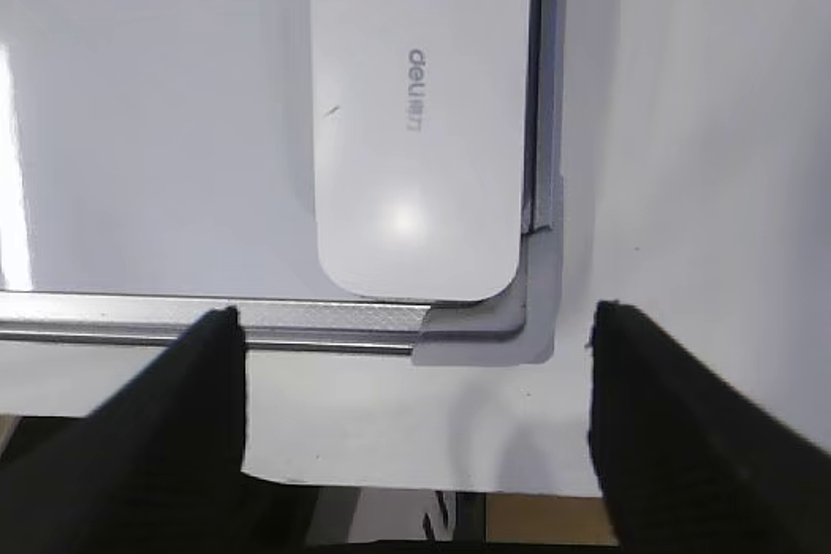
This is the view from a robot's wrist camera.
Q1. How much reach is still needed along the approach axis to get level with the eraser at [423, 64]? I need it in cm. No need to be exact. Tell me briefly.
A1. Still 11 centimetres.

